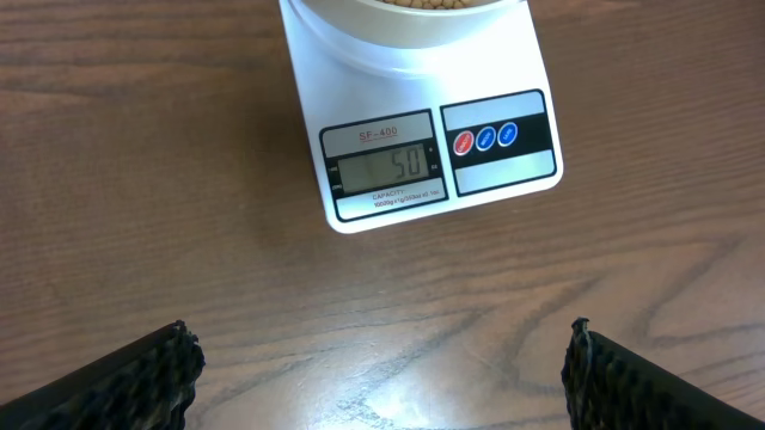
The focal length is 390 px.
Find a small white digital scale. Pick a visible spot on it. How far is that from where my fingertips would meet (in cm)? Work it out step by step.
Where the fingertips would meet: pixel (381, 352), depth: about 9.5 cm
Small white digital scale: pixel (357, 97), depth: about 22.3 cm
Ahead = object depth - fingertip depth = 22.3 - 9.5 = 12.8 cm
Right of the fingertips: about -1.5 cm
Down from the fingertips: about -10.2 cm
Straight-line distance = sqrt(ahead^2 + right^2 + down^2) = sqrt(12.8^2 + (-1.5)^2 + (-10.2)^2) = 16.4 cm
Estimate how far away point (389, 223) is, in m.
0.242
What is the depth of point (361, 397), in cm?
23.2
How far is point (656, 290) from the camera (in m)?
0.259
